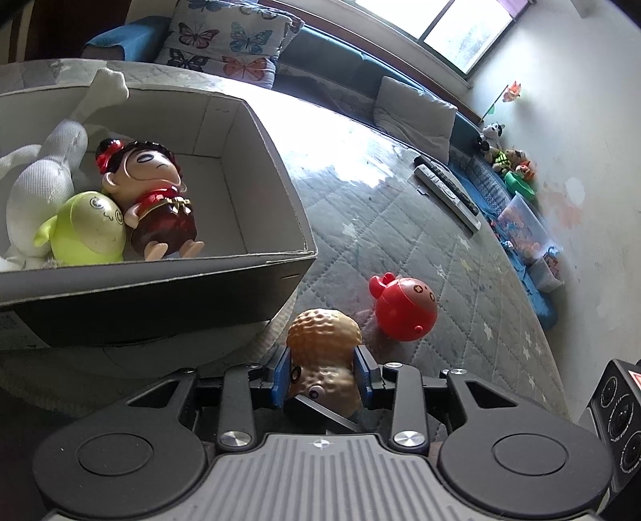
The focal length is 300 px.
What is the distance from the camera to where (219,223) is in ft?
0.73

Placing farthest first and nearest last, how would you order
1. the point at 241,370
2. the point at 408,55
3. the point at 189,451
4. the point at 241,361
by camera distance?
the point at 408,55
the point at 241,361
the point at 241,370
the point at 189,451

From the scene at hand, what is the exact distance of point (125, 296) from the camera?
0.10 metres

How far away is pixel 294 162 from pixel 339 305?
0.18m

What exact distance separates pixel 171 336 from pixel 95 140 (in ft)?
0.60

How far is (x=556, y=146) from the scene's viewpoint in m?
1.47

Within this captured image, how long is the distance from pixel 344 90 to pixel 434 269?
1.64 metres

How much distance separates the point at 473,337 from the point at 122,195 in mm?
344

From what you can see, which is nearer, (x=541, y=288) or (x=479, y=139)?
(x=541, y=288)

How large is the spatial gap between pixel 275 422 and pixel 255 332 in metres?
0.06

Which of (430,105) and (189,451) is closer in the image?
(189,451)

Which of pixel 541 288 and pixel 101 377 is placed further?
pixel 541 288

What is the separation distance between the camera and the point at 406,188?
427mm

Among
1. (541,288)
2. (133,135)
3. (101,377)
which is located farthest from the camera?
(541,288)

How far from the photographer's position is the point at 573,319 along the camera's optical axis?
1.34 metres

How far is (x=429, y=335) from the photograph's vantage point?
0.858ft

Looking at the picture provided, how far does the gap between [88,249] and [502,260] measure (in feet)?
1.91

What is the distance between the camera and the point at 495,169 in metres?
1.83

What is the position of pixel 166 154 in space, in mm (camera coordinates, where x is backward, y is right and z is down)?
(-169, -106, -85)

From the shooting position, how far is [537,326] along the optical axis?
418mm

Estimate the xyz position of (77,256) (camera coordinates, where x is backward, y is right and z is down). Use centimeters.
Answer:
(-11.0, -12.2, -1.2)

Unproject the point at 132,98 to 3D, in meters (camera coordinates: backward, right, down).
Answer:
(-0.172, -0.156, -0.149)

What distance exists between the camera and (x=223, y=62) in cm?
104.3
